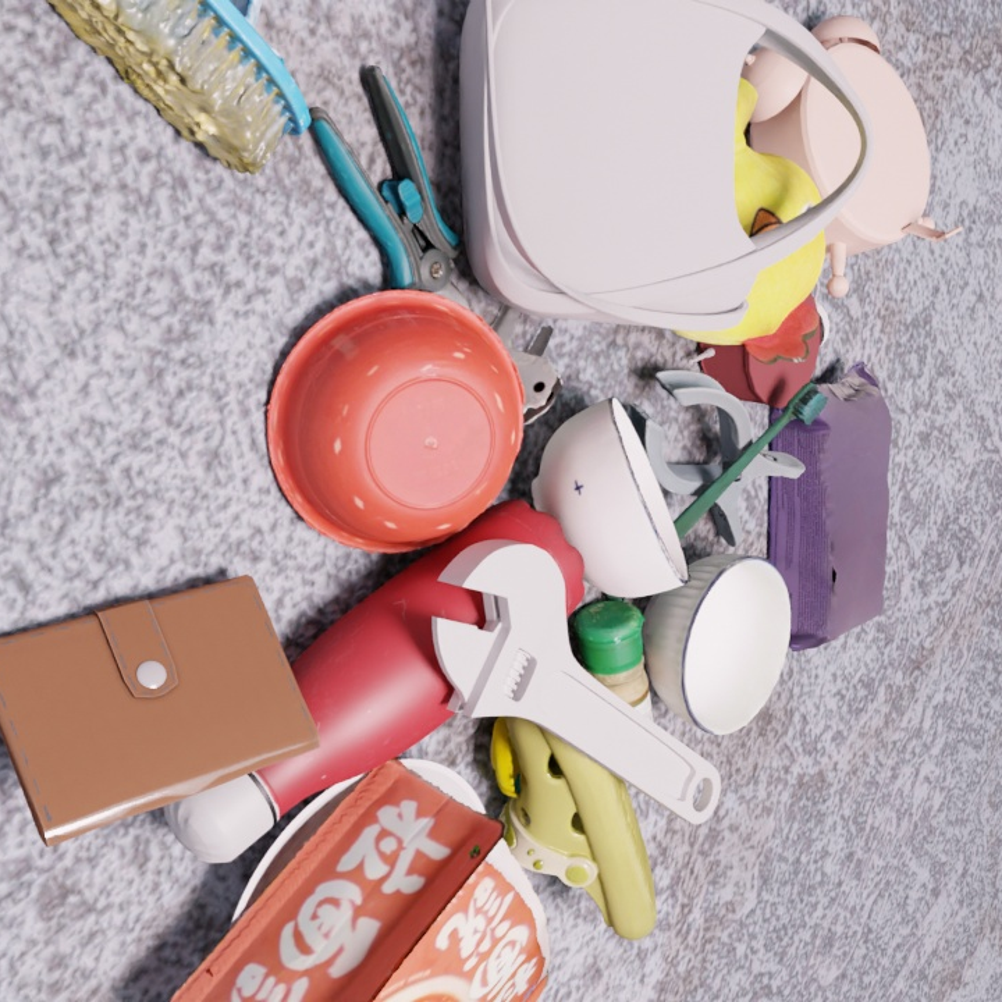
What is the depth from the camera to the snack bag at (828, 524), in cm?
94.3
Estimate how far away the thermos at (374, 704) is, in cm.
62.4
